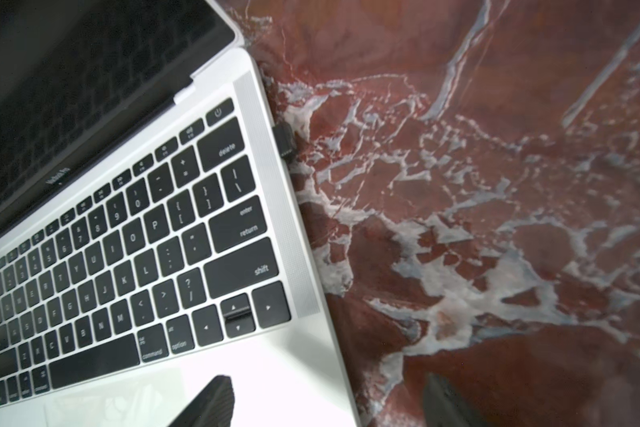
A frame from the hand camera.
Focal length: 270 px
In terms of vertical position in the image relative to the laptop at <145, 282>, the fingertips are further down.
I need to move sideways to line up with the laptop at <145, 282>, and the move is 10.0cm left.
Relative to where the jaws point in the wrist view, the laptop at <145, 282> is 0.1cm up.
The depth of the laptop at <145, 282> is 14.7cm.
